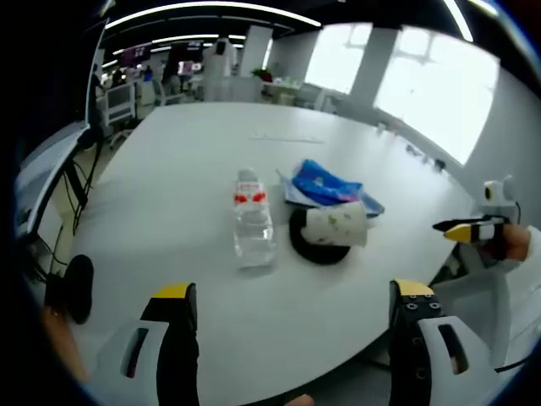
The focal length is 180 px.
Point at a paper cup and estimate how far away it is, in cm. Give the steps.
Pixel: (341, 226)
Edge pixels: (306, 223), (367, 223)
Span in the image = 367 - 306 = 61 px
Real span ≈ 8.2 cm
Depth = focal length × real span / span in the image = 180 × 8.2 / 61 = 24.2 cm
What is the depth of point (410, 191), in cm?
54.7
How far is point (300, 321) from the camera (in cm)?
18.4
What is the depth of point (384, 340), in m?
0.172
